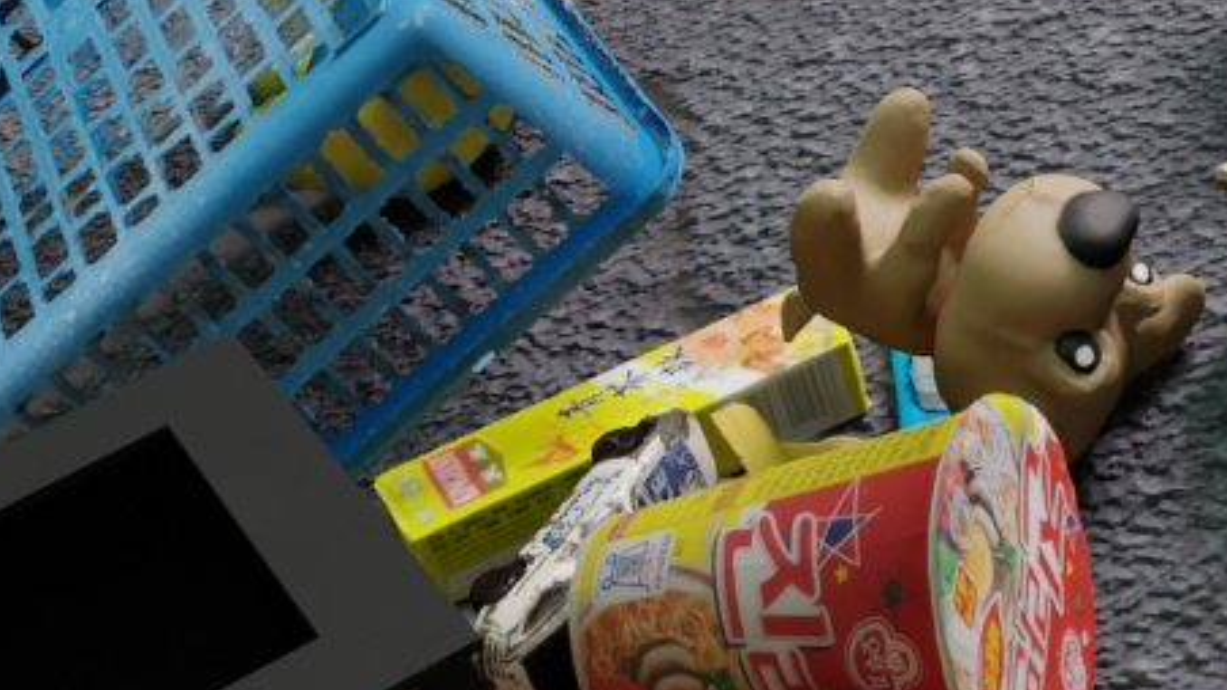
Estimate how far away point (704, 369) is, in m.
0.743
